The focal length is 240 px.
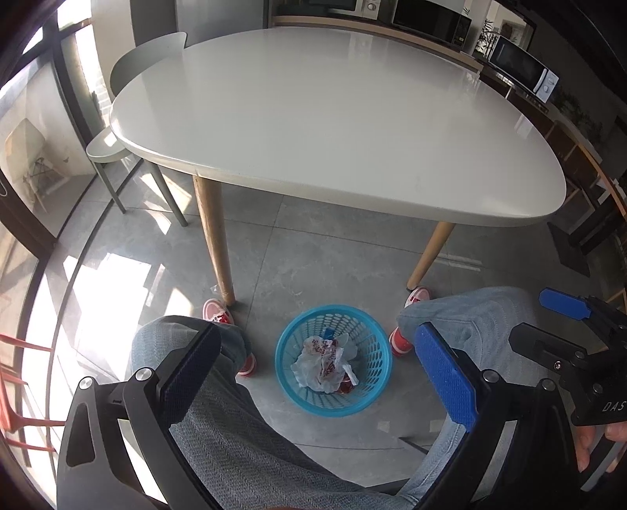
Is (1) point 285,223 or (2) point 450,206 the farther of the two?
(1) point 285,223

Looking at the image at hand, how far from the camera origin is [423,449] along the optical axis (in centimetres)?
45.4

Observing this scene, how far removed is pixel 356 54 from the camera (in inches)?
10.75

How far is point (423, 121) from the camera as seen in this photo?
6.37 inches

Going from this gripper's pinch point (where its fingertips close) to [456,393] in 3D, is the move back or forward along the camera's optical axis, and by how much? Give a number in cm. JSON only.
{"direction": "back", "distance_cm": 6.4}

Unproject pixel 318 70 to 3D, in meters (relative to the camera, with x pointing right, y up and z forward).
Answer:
(0.000, 0.205, 0.204)

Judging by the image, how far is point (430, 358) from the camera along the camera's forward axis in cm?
9.2

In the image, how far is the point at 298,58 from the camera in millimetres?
232

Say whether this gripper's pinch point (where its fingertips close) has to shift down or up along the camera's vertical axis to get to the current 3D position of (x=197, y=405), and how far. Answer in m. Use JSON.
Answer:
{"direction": "down", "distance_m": 0.116}

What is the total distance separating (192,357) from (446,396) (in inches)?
3.95

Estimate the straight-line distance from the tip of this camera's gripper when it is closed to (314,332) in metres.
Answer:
0.590

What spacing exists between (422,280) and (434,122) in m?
0.846

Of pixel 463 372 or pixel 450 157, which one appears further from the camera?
pixel 450 157

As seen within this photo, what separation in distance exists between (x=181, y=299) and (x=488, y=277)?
134.6 centimetres

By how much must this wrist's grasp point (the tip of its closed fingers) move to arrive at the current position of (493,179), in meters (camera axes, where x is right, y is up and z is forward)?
(0.129, 0.093, 0.005)

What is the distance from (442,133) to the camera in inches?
6.17

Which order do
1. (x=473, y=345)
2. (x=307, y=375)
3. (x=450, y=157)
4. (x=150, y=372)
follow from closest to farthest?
(x=150, y=372) → (x=450, y=157) → (x=473, y=345) → (x=307, y=375)

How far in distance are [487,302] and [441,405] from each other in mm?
575

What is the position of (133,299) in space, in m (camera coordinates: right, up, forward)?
(-0.746, -0.163, 0.759)

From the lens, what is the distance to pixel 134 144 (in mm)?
121

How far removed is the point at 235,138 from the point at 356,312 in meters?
0.507

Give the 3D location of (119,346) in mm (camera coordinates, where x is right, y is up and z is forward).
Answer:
(-777, -342, 657)

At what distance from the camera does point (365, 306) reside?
2.770 ft

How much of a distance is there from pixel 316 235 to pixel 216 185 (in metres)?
0.634

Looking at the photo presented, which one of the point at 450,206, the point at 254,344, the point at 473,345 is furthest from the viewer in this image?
the point at 254,344

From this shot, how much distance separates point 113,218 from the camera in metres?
0.931
